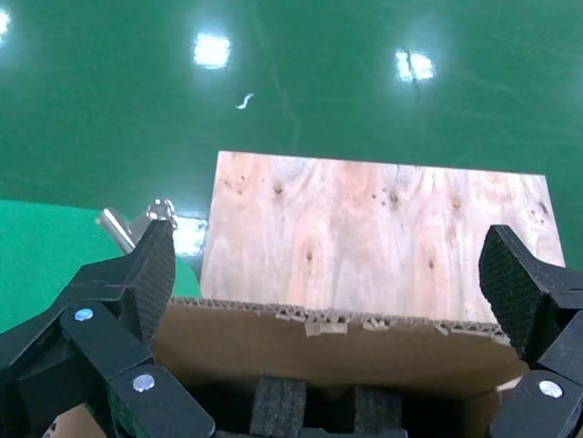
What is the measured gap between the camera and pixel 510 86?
0.638 metres

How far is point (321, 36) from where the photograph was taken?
2.174 ft

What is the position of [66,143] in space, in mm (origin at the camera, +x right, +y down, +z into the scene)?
(-269, -90, 580)

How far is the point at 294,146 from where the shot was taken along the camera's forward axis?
0.590 metres

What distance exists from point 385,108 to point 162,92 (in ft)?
0.936

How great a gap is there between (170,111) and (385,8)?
343 mm

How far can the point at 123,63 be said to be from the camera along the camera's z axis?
0.630 metres

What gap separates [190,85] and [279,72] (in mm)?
116

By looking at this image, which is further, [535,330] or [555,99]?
[555,99]

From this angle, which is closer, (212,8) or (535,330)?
(535,330)

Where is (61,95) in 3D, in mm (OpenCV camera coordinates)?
(-289, -156, 609)

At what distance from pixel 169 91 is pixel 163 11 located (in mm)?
139

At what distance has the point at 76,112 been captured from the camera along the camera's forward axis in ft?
1.966

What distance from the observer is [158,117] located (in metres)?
0.601

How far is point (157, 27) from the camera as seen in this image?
2.161ft

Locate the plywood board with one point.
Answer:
(383, 227)

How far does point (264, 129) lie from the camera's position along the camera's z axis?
0.599 m
